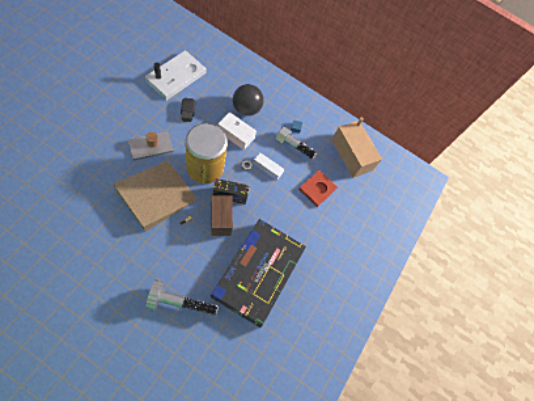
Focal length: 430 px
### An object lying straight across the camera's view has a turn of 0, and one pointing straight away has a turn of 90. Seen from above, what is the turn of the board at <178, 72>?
approx. 47 deg

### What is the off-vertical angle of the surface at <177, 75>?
approx. 88 deg

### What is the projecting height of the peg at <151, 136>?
approx. 2.4cm

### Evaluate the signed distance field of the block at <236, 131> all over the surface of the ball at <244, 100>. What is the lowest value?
approx. 1.4cm

